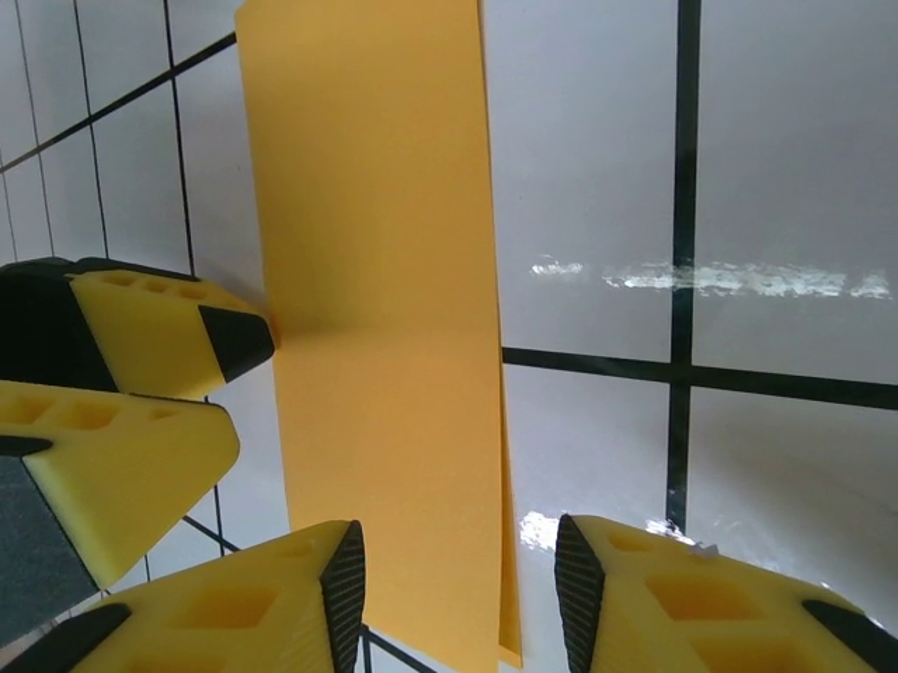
[request] Determine whether the thin orange-yellow paper sheet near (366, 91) is positioned to the right of the gripper in the frame. Answer yes or no.
[reply] No.
[request] What's the approach distance from the fingertips to the thin orange-yellow paper sheet (cm)?
[reply] ~9.5cm.
[request] quick one: wrist camera frame, up or down for the fingers to point at the thin orange-yellow paper sheet
[reply] Up.
